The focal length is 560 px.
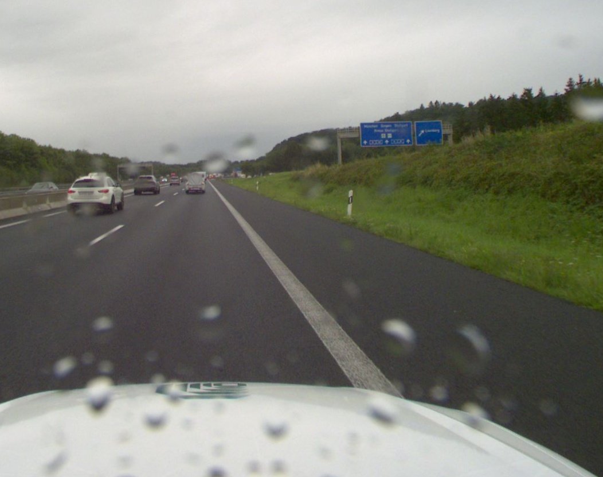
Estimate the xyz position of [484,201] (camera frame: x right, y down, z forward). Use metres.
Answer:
(5.21, -1.17, 17.99)

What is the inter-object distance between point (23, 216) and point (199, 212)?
729 centimetres

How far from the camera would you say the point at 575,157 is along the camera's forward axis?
15833mm

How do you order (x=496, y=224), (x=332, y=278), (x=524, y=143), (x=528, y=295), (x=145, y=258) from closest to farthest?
(x=528, y=295) < (x=332, y=278) < (x=145, y=258) < (x=496, y=224) < (x=524, y=143)

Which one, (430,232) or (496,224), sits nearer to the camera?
(430,232)

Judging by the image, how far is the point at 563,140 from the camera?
1794 centimetres

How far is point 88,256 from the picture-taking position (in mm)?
10541

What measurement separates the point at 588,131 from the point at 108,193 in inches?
652

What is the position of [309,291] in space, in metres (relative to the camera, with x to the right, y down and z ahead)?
(0.02, 0.67, 7.56)

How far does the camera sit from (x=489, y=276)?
354 inches

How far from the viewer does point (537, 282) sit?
849 cm

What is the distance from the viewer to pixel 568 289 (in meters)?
8.07

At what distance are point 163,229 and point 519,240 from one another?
351 inches

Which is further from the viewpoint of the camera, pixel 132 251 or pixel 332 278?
pixel 132 251

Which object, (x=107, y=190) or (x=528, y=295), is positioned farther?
(x=107, y=190)

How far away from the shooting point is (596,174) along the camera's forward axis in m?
14.3

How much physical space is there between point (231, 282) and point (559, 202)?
32.5 ft

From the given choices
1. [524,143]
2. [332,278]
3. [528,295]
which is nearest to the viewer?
[528,295]

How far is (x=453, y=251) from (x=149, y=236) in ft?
24.0

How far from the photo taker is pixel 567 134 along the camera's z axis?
18.4m

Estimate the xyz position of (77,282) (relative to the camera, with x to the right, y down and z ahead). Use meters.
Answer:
(-3.32, 0.66, 7.82)

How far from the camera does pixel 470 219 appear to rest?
53.5 feet

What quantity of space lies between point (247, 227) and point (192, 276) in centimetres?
821
